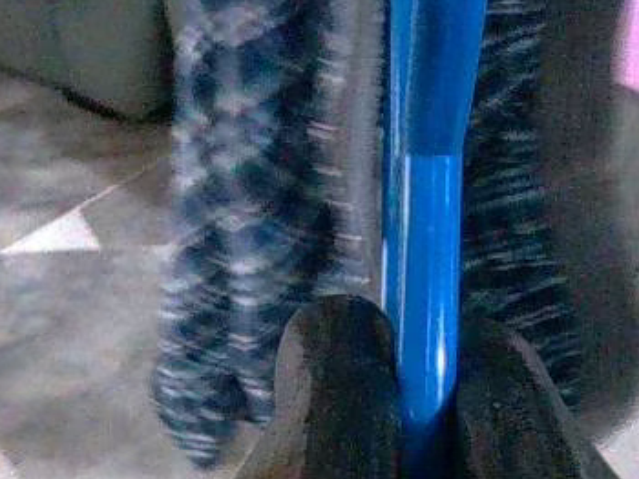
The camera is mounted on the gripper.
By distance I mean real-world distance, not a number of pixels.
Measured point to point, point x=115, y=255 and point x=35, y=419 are 28.9 cm apart.
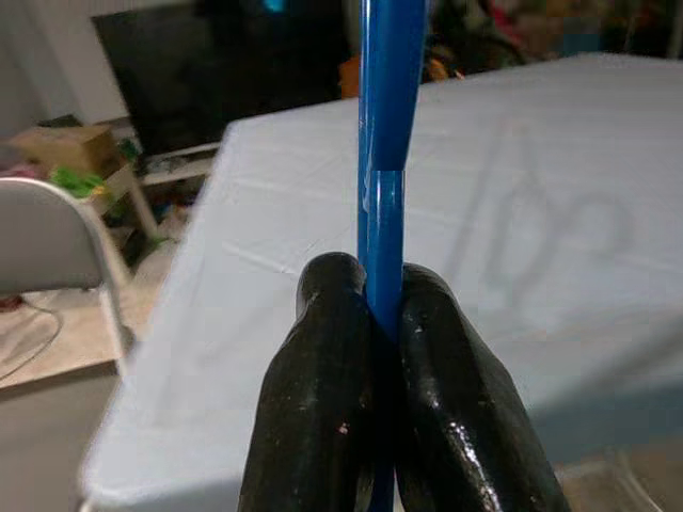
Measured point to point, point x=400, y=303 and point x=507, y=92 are 77.4 cm apart.
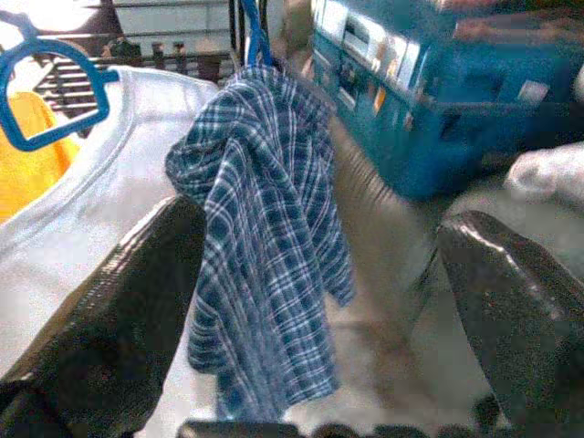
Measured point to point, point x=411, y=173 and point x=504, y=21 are 25.8 cm apart.
